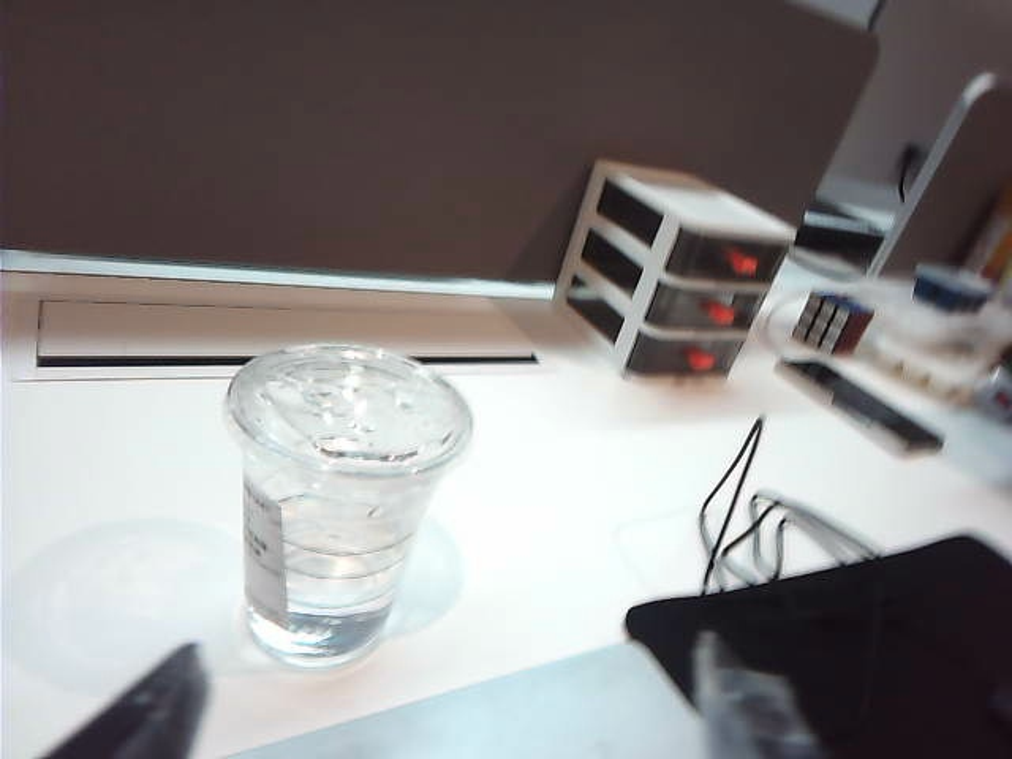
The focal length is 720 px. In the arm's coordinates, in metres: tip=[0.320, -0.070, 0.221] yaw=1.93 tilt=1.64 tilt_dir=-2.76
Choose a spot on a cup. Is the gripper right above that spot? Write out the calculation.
Cup: at (348, 498)
Where the gripper would land: below the picture
Offset right in the picture ≈ -0.037 m
Offset up in the picture ≈ 0.146 m
Picture right, in the arm's axes = (cos(yaw), sin(yaw)) = (cos(1.93), sin(1.93)) = (-0.352, 0.936)
Picture up, in the arm's axes = (-sin(yaw), cos(yaw)) = (-0.936, -0.352)
Move = offset right * picture right + offset up * picture up = -0.037 * (-0.352, 0.936) + 0.146 * (-0.936, -0.352) = (-0.124, -0.086) m
Goal = tip + move = (0.320, -0.070) + (-0.124, -0.086) = (0.196, -0.156) m
Length of the move = sqrt((-0.124)^2 + (-0.086)^2) = 0.151 m
Lined up (within 0.02 m)? 0.151 >= 0.02, so no
